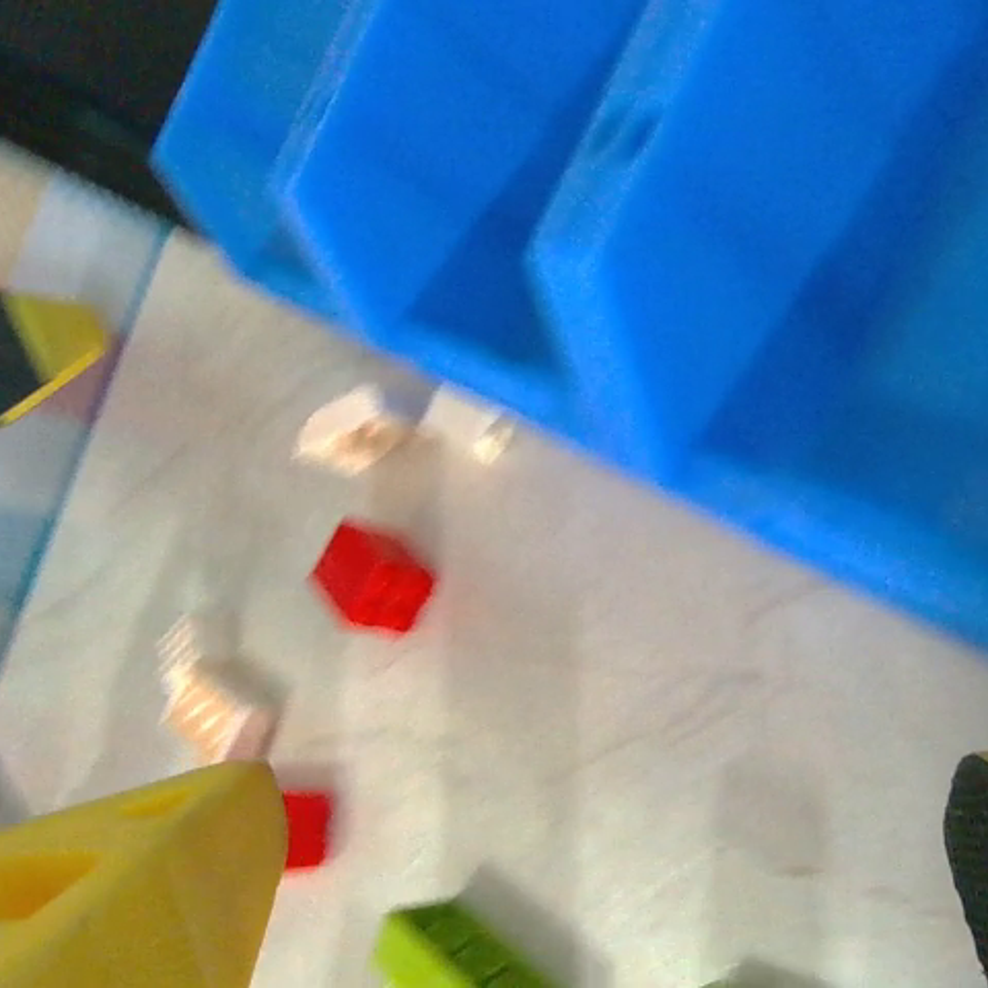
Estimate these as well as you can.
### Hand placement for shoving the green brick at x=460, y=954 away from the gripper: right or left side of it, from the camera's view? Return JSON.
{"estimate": "right"}

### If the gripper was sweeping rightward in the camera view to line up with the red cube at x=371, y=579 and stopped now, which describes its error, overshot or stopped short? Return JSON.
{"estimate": "overshot"}

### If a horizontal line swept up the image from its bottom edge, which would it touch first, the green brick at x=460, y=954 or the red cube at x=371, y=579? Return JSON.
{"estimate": "the green brick"}

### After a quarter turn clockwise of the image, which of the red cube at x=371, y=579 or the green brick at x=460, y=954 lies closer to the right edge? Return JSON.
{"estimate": "the red cube"}

